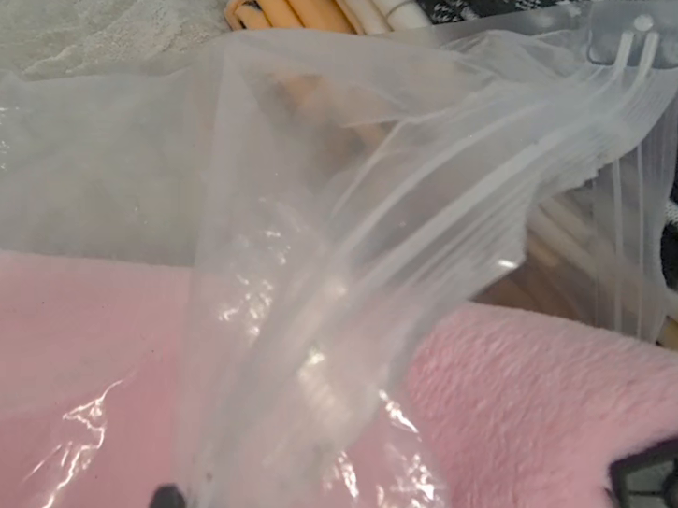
Distance from camera to the point at (540, 474): does it exceed 20 inches?
A. No
B. Yes
A.
Tell me whether the point at (663, 442) is closer to the camera than the point at (472, 35).
A. No
B. Yes
B.
Relative to the camera, is the point at (527, 387) farther off than the point at (444, 2)?
A. No
B. Yes
A.
depth from camera for the point at (91, 47)
A. 35.7 inches
B. 9.5 inches
C. 18.4 inches
D. 4.9 inches
C.
How far into the scene is the point at (623, 454), counting from the camera?
A. 4.4 inches
B. 21.2 inches
C. 2.0 inches
D. 9.7 inches
D.
Distance from the point at (444, 2) to the point at (623, 454)?
A. 3.5 inches
B. 8.5 inches
C. 13.3 inches
D. 5.4 inches
C.
